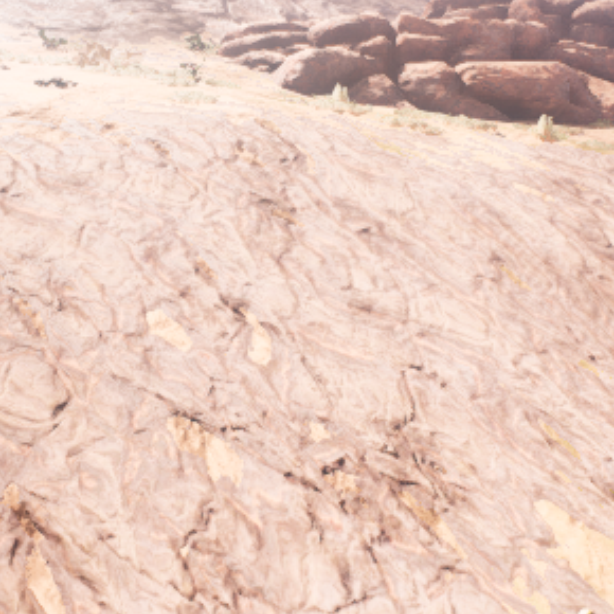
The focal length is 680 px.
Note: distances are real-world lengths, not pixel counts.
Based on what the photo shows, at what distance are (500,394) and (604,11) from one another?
18.8 m

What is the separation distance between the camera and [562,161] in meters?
11.4

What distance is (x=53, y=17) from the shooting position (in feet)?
77.6

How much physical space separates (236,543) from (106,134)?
5.51 m

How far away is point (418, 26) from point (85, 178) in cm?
1311

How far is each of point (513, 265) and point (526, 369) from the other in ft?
5.80

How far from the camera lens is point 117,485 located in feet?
14.3

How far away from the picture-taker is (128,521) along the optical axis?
4186mm

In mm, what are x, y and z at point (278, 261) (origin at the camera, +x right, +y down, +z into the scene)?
(-316, -495, 6848)

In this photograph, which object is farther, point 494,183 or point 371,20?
point 371,20

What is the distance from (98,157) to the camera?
7514mm

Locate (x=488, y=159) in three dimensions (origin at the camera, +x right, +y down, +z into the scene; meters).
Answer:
(2.71, -2.32, 10.57)

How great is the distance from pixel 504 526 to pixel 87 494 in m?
2.86

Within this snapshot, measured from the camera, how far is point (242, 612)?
157 inches

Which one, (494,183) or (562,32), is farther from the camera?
(562,32)

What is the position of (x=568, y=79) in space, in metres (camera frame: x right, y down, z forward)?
(6.30, -5.67, 16.90)

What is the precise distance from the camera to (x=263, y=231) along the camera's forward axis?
719cm

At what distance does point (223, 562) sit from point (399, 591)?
1084 mm

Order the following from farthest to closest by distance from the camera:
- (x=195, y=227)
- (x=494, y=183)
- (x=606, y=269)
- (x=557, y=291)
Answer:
(x=494, y=183) → (x=606, y=269) → (x=557, y=291) → (x=195, y=227)

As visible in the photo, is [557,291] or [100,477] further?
[557,291]

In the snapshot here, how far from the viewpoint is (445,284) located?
747 cm

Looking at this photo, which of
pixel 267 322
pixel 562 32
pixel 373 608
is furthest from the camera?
pixel 562 32

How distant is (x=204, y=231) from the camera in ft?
22.6
